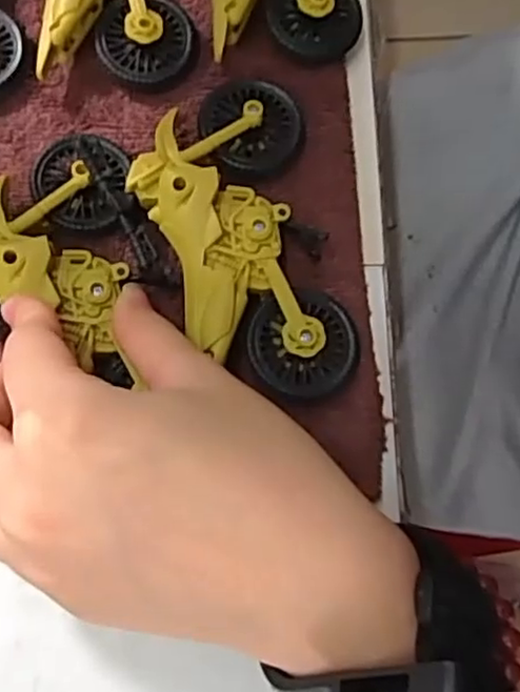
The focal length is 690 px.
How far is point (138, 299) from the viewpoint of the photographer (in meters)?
0.230

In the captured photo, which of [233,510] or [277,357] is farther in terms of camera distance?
[277,357]

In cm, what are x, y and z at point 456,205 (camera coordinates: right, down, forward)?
(11.5, -8.3, 40.9)

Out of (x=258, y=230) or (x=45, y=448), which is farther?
(x=258, y=230)

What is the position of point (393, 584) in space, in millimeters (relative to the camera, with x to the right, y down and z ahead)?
(32, 58, 169)

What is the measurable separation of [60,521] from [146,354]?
6.1 cm

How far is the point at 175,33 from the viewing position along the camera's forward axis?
0.865ft

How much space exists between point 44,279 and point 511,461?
0.927ft

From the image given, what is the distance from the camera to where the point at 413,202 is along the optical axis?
16.41 inches

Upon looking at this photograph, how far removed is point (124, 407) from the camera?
0.540 ft

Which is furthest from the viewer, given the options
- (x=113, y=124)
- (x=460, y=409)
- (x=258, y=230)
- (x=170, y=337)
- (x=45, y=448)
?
(x=460, y=409)

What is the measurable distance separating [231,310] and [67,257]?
61 mm

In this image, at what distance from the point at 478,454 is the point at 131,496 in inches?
10.98

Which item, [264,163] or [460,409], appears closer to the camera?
[264,163]

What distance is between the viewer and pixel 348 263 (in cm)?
25.0

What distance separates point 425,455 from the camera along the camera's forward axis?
39.3 centimetres

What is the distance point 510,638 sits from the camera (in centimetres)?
18.1

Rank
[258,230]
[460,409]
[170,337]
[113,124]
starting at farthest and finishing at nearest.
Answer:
[460,409], [113,124], [258,230], [170,337]

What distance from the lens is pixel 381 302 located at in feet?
0.837

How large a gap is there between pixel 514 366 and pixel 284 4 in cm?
23.0

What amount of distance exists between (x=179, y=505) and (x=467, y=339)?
269mm

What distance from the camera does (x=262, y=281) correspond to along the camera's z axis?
0.765ft

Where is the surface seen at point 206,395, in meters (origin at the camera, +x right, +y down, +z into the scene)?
(-0.014, 0.013, 0.183)
